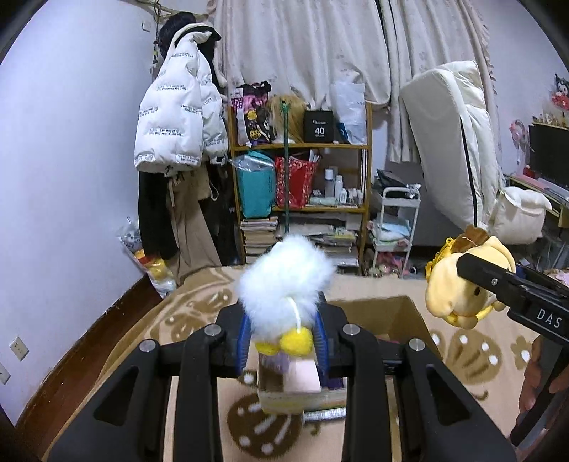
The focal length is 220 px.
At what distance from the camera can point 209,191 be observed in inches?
43.83

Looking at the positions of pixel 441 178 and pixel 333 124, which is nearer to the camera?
pixel 441 178

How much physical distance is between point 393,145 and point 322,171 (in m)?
0.45

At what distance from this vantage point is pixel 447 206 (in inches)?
31.04

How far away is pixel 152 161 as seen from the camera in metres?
0.65

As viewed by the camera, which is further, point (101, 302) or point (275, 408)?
point (101, 302)

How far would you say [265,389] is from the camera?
20.7 centimetres

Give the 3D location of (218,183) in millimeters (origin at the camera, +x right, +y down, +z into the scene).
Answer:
(-362, -275, 1201)

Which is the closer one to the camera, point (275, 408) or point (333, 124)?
point (275, 408)

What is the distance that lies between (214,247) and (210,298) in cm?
72.0

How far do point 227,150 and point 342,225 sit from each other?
730mm

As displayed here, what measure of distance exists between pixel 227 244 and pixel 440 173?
118.7cm

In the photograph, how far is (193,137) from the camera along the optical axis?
0.75 m

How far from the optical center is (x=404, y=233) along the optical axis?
949 millimetres

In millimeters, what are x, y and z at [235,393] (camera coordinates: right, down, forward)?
(-74, 257, 274)

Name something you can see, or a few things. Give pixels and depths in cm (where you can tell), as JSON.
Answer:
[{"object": "wall", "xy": [71, 149]}, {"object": "flower-patterned beige blanket", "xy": [462, 355]}, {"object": "white plush", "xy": [285, 284], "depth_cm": 9.6}, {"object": "tag", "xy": [303, 376], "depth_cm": 25.3}]

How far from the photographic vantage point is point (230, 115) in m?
0.94

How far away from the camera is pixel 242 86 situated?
84.7cm
